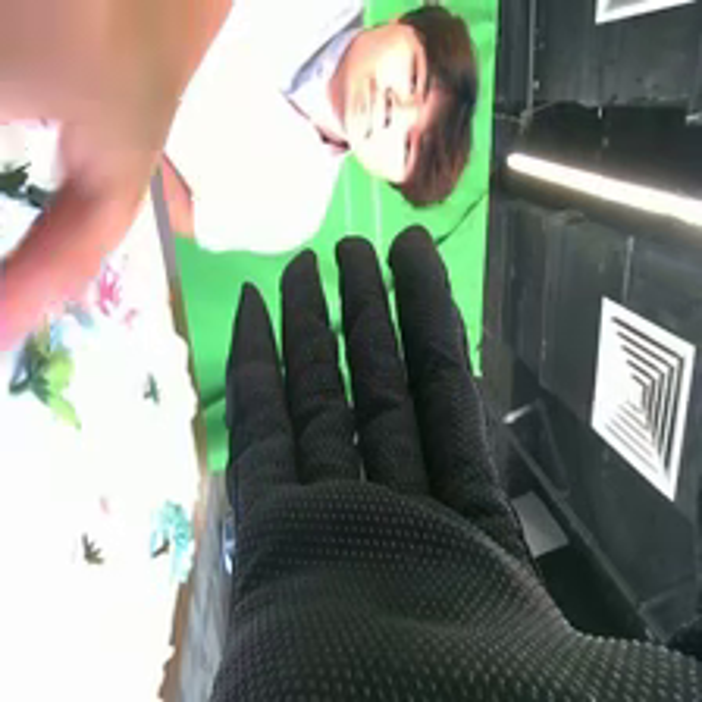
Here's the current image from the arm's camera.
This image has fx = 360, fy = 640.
[request] Determine whether the point @ (111, 289) is positioned farther from the camera than point (603, 487). True or false?
[reply] False
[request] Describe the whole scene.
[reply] The view is turned sideways, with a black textured hand in the foreground and a smiling, dark-haired person in front of a green backdrop. On the left is a very bright white surface with colourful flowers and leaves on it. On the right are dark panels with a glowing strip light and a white square vent.
[request] Identify whichever of point (553, 61) and point (167, 553) lies farther from the camera. Answer in a sentence.
[reply] Point (553, 61) sits farther back.
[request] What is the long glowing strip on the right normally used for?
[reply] Lighting the room.
[request] How much is the distance from point (634, 189) to point (590, 374)? Tell me briefly.
[reply] Roughly 0.6 metres.
[request] In terms of distance to the camera, which is greater: point (634, 189) or point (590, 374)? Answer in a sentence.
[reply] Point (590, 374) is deeper.
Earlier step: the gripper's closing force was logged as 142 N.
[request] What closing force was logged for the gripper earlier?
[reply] 142 N.
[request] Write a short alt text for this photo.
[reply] A black-gloved hand reaches out in front of a person in a white top, beside a bright surface scattered with flowers and leaves.
